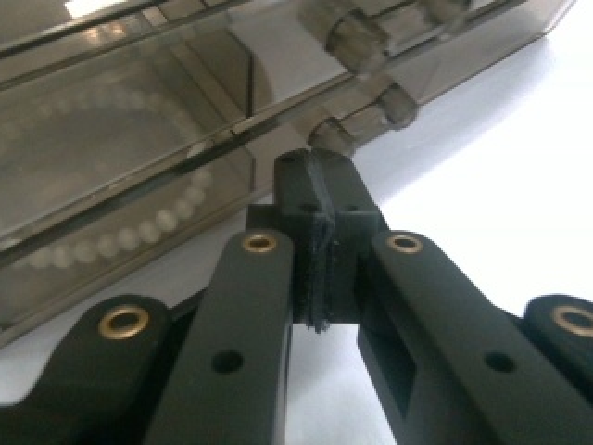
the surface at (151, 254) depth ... 11 centimeters
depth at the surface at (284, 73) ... 9 centimeters
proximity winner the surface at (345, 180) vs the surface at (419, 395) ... The surface at (419, 395)
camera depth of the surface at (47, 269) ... 9 centimeters
